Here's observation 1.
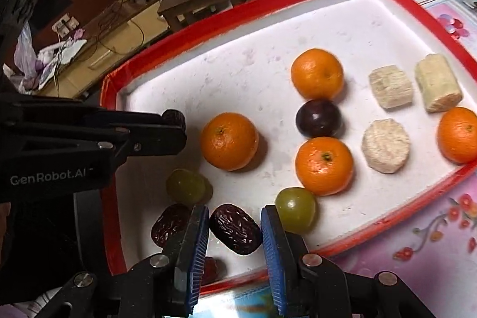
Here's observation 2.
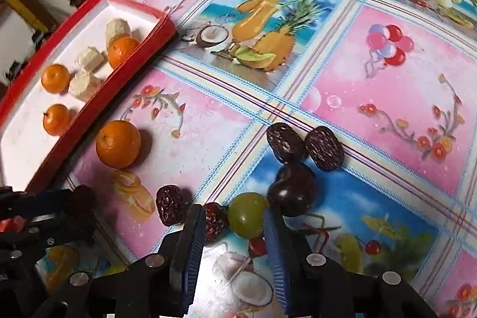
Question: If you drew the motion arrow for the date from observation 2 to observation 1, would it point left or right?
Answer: left

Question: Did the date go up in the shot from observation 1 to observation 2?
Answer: yes

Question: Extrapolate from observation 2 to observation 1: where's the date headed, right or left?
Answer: left

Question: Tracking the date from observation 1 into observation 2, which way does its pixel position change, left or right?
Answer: right

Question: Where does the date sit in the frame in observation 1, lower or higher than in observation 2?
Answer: lower

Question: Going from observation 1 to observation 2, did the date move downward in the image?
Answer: no

